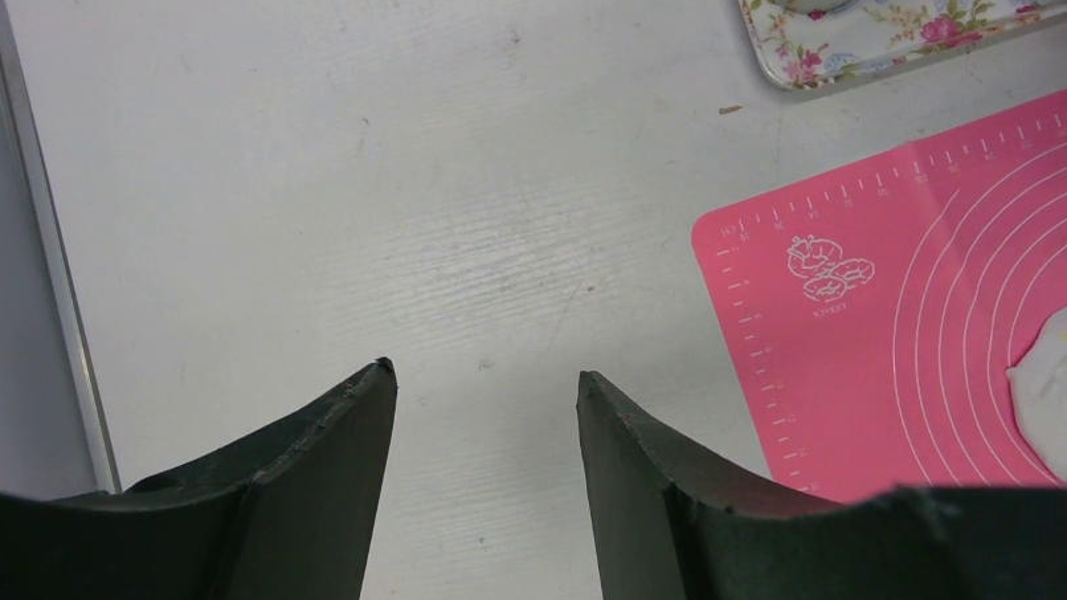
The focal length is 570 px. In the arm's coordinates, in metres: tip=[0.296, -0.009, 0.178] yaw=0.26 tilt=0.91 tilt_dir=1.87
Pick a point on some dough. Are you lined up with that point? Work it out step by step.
Dough: at (1037, 378)
Where the gripper would land if lowered vertically: (511, 354)
Gap right in the picture ≈ 0.276 m
Gap up in the picture ≈ -0.009 m
Picture right, in the arm's axes = (cos(yaw), sin(yaw)) = (cos(0.26), sin(0.26)) = (0.966, 0.257)
Picture up, in the arm's axes = (-sin(yaw), cos(yaw)) = (-0.257, 0.966)
Move = gap right × picture right + gap up × picture up = 0.276 × (0.966, 0.257) + (-0.009) × (-0.257, 0.966) = (0.269, 0.062) m
New position = tip + move = (0.296, -0.009) + (0.269, 0.062) = (0.565, 0.053) m
Length of the move = √(0.269² + 0.062²) = 0.276 m
Lined up (within 0.02 m)? 0.276 ≥ 0.02, so no
